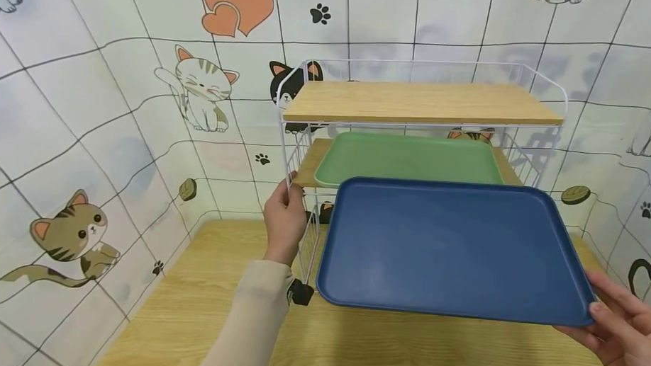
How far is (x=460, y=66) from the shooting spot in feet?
1.941

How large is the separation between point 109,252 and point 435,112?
0.601 metres

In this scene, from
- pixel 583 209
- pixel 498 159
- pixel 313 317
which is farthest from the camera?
pixel 583 209

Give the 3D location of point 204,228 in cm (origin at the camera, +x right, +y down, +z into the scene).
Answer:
(-30.5, 13.0, 90.9)

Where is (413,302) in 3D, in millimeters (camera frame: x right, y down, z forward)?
(96, 146, 357)

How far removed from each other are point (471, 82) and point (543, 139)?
0.232m

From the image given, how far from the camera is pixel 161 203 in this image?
0.753 meters

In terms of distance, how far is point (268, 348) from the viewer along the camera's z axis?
0.415m

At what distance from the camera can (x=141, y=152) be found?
679mm

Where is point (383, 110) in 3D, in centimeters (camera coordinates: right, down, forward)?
(8.5, -11.9, 48.7)

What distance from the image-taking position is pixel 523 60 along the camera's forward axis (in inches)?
22.67

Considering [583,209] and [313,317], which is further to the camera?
[583,209]

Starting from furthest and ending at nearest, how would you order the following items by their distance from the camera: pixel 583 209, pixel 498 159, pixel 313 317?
pixel 583 209 → pixel 313 317 → pixel 498 159

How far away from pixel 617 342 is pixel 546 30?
0.542m

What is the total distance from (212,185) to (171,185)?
115mm

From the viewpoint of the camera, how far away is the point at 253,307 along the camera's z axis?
1.392 ft

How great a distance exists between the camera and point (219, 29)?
0.603 meters

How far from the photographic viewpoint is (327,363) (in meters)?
0.582

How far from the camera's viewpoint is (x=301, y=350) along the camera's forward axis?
609 mm

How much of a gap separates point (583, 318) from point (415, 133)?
471 mm

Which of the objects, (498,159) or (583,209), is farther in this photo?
(583,209)

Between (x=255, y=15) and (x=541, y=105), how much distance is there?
49.0 centimetres
